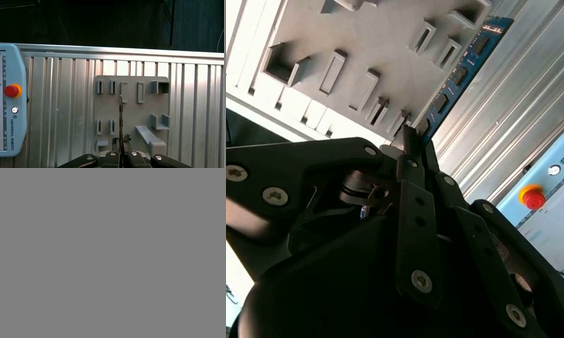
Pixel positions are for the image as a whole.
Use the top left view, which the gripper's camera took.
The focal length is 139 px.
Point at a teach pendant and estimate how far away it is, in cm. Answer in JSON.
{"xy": [10, 105], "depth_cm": 35.4}
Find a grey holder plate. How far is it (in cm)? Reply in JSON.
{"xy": [133, 122], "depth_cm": 39.1}
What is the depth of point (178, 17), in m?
1.231
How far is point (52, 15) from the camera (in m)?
1.183
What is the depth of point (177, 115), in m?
0.400
